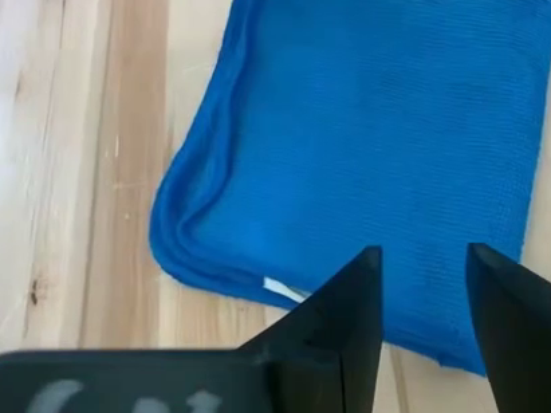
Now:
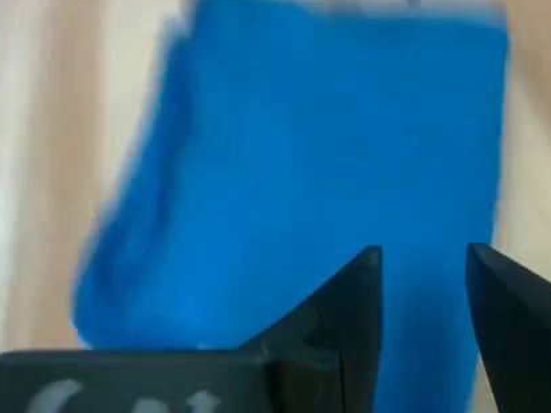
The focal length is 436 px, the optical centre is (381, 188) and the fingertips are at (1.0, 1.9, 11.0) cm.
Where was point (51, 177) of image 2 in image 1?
[123, 116]
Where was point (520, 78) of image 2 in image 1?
out of view
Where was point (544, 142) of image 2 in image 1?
out of view
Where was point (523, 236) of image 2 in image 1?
out of view
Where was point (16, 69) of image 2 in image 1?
[91, 8]
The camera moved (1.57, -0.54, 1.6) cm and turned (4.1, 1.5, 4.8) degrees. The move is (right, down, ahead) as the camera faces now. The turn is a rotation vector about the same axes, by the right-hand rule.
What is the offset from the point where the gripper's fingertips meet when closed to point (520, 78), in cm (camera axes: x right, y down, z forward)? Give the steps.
Same point in image 1: out of view, so can't triangulate
Estimated depth ≈ 16.3 cm
Right of the camera = (x - centre x) * depth / focal length = (520 - 381) * 16.3 / 436 = 5.2 cm
Down from the camera = (y - centre y) * depth / focal length = (78 - 188) * 16.3 / 436 = -4.1 cm
From the fingertips = (right, down, depth) - fingertips = (5.2, -4.1, 16.3) - (1.0, 1.9, 11.0) = (4.2, -6.0, 5.3) cm
Would the fingertips close on that exact spot? no
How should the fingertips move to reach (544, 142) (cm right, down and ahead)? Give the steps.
Same point in image 1: out of view, so can't triangulate
Estimated depth ≈ 15.0 cm
Right of the camera = (x - centre x) * depth / focal length = (544 - 381) * 15.0 / 436 = 5.6 cm
Down from the camera = (y - centre y) * depth / focal length = (142 - 188) * 15.0 / 436 = -1.6 cm
From the fingertips = (right, down, depth) - fingertips = (5.6, -1.6, 15.0) - (1.0, 1.9, 11.0) = (4.6, -3.5, 4.0) cm
Would the fingertips close on that exact spot? no
